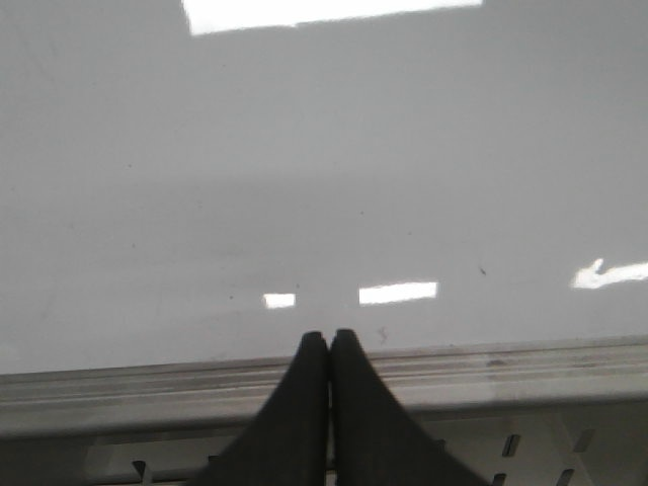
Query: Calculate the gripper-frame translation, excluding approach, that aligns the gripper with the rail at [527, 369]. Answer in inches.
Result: Right 2.7 inches, then down 1.3 inches
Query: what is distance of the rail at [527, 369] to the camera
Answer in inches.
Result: 6.8 inches
